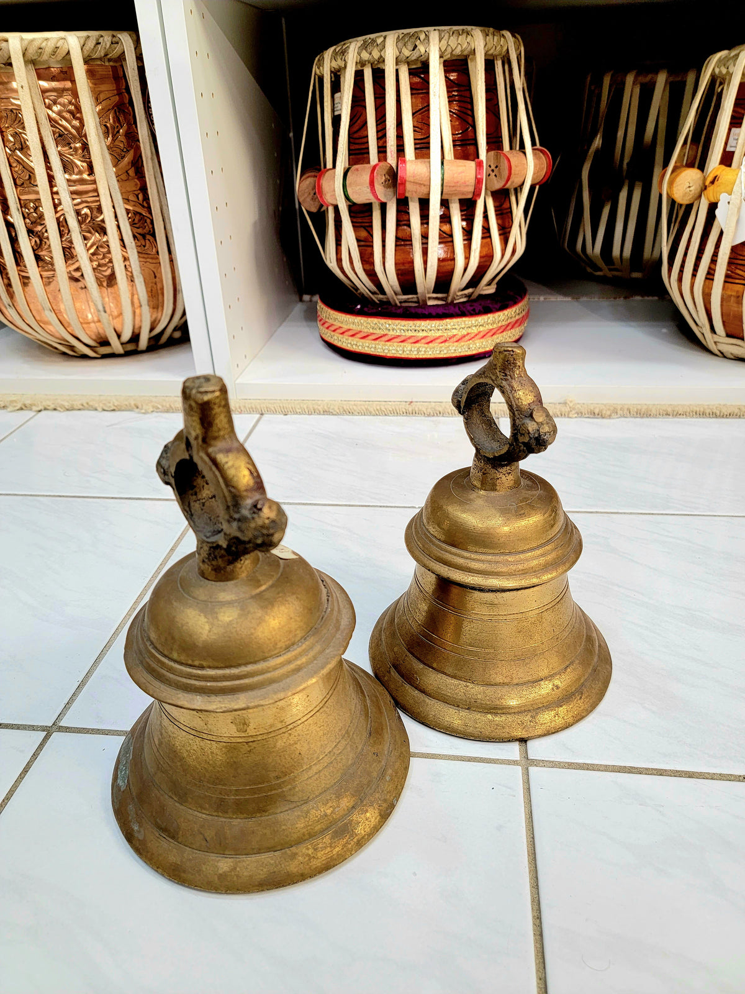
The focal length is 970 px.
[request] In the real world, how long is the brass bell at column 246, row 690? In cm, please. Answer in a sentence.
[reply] In the real world, the longest dimension of the brass bell at column 246, row 690 is about 27.0 cm.
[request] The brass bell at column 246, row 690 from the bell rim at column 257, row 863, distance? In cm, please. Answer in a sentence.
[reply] The real-world distance between the brass bell at column 246, row 690 and the bell rim at column 257, row 863 is approximately 10.3 cm.
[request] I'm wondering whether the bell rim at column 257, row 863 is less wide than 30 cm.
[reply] yes
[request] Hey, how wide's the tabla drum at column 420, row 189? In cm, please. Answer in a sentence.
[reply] In reality, the tabla drum at column 420, row 189 is 23.3 cm wide.
